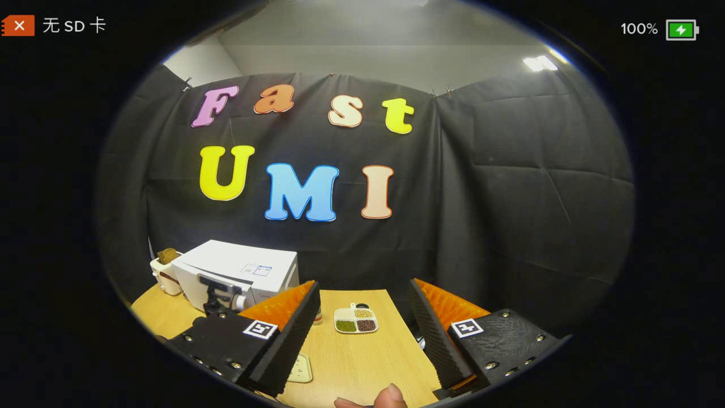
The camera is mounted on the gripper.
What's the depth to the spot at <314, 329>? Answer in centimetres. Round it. Around 48 centimetres.
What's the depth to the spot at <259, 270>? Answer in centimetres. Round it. Around 45 centimetres.
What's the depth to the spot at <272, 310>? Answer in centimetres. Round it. Around 9 centimetres.
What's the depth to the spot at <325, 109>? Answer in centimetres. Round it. Around 82 centimetres.
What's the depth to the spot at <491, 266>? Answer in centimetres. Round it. Around 65 centimetres.
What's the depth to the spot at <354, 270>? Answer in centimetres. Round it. Around 87 centimetres.
